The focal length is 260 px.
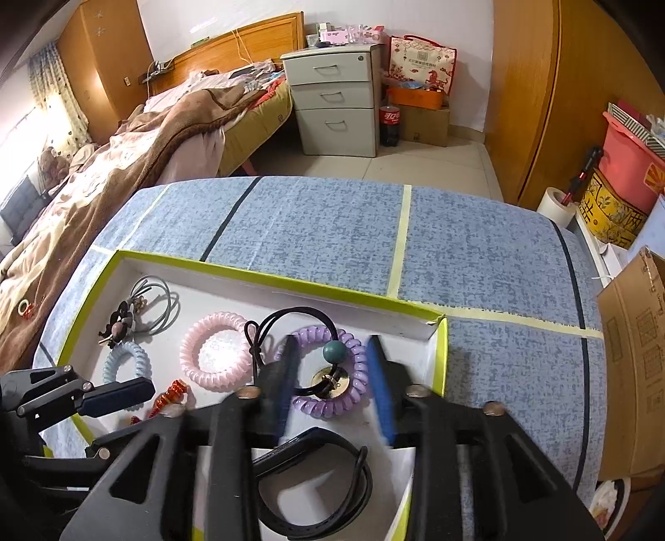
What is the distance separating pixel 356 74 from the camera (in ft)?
2.643

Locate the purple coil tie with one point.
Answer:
(358, 375)

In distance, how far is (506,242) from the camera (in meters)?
0.167

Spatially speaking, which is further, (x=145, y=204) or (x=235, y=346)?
(x=145, y=204)

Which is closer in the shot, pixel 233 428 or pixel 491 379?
pixel 233 428

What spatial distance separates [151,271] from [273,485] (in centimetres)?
19.1

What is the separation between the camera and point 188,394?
0.132m

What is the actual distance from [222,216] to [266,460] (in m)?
0.208

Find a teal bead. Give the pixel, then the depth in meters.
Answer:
[335,353], 0.127 meters

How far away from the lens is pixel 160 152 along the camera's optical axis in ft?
1.691

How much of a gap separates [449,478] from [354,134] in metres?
1.279

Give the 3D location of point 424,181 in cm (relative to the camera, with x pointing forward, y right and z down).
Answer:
(102.4, 41.5, -43.4)

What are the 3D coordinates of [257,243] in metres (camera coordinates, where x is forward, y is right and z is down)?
(0.197, -0.058, -0.029)

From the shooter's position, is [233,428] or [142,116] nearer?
[233,428]

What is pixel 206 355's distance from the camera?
14.6 cm

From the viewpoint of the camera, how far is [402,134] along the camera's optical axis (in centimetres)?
120.4

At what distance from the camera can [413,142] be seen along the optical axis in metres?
1.229

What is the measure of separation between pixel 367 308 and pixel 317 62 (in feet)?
3.738

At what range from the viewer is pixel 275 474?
0.339ft
